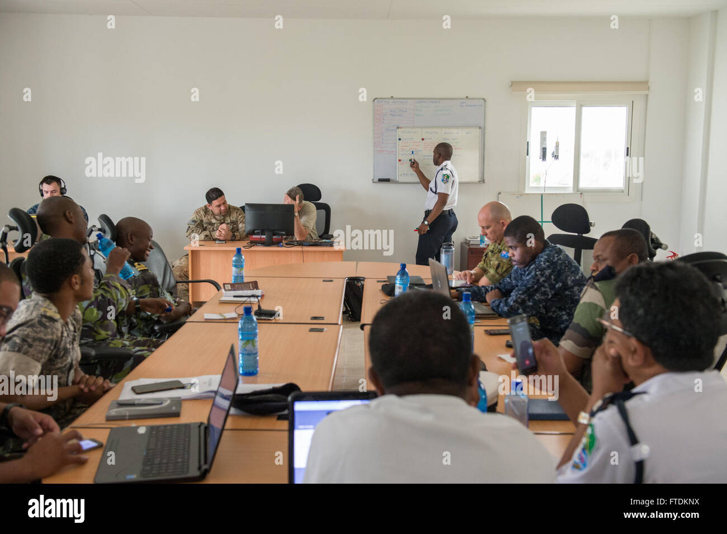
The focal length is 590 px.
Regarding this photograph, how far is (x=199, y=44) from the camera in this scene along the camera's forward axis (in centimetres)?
636

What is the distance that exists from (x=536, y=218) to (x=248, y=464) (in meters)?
5.69

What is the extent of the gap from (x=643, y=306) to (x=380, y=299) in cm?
220

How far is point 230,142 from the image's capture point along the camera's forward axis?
6.51 meters

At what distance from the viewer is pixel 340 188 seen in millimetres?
6641

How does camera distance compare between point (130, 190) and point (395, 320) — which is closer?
point (395, 320)

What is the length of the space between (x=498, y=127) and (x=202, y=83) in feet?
10.8

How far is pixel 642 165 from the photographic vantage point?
6.59 m

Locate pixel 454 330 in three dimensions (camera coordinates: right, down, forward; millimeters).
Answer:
(167, 116, 1074)

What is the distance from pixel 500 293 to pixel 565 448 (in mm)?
1707

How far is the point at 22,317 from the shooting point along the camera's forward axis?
197cm

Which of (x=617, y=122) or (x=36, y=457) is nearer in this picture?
(x=36, y=457)

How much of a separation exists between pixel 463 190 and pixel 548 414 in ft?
16.9

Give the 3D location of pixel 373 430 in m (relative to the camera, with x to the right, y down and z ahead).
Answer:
(0.02, 0.25, 0.92)

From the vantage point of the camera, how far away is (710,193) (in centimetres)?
612

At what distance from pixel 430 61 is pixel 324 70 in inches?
45.6

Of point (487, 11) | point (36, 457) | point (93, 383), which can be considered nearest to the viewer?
point (36, 457)

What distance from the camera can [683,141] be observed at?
6527 mm

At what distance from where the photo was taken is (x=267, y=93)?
6.45 m

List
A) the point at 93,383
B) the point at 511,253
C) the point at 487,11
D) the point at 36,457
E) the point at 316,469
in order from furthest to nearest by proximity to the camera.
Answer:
the point at 487,11
the point at 511,253
the point at 93,383
the point at 36,457
the point at 316,469

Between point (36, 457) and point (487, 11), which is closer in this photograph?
point (36, 457)

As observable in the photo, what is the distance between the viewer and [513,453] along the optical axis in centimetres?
93

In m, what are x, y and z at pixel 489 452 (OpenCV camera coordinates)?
(0.19, 0.29, 0.91)
